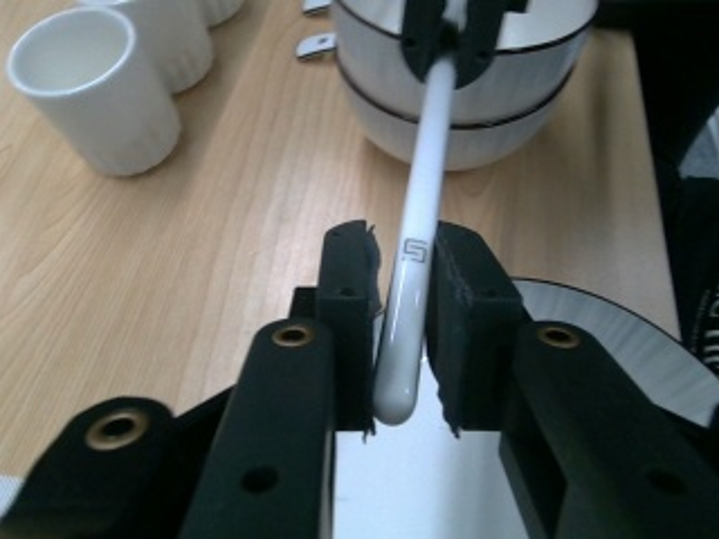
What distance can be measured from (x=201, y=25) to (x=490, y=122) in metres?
0.198

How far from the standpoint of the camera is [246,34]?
336 mm

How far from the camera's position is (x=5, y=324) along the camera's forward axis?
247 millimetres

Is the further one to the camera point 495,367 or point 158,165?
point 158,165

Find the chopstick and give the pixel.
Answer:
(425, 192)

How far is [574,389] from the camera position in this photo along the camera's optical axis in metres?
0.063

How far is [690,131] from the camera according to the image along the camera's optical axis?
0.417 m

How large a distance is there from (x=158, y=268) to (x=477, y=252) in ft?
0.674

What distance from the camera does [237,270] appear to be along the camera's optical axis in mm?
253

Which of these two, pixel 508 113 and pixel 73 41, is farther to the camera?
pixel 73 41

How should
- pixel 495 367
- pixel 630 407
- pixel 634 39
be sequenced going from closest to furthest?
pixel 630 407, pixel 495 367, pixel 634 39

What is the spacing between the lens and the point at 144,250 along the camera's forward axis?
262mm

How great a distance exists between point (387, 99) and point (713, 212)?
237 mm

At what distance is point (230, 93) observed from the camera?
1.022 feet

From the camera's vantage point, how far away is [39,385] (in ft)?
0.761

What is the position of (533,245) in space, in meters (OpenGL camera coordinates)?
(0.090, 0.012, -0.250)

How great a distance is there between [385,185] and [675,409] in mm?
171

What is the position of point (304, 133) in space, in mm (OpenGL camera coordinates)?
(-33, 82, -293)
